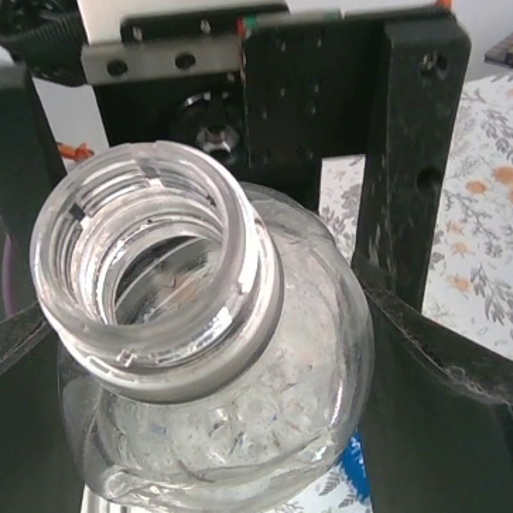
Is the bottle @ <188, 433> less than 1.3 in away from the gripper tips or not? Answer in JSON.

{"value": false}

